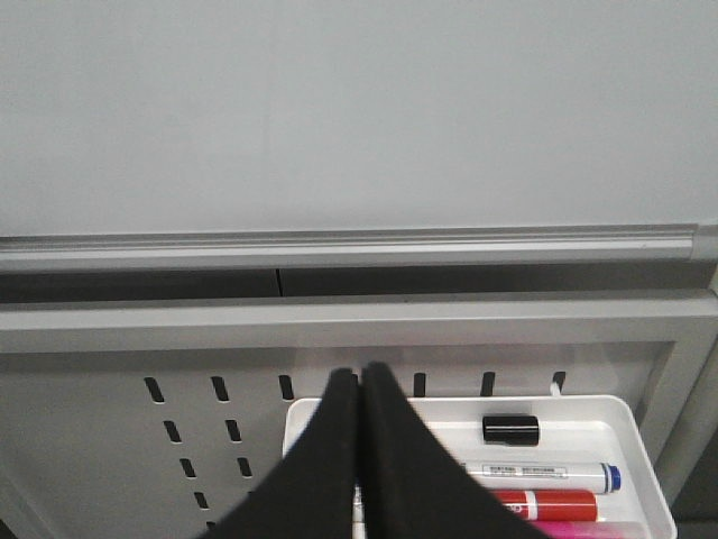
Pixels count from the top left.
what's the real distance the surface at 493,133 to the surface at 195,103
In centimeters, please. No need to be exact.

About 12 cm

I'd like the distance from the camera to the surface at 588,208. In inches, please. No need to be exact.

About 10 in

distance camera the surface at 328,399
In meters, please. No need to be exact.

About 0.10 m

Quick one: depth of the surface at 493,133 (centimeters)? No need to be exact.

About 22 cm

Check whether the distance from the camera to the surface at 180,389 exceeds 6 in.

Yes

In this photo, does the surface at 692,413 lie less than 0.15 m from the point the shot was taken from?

No

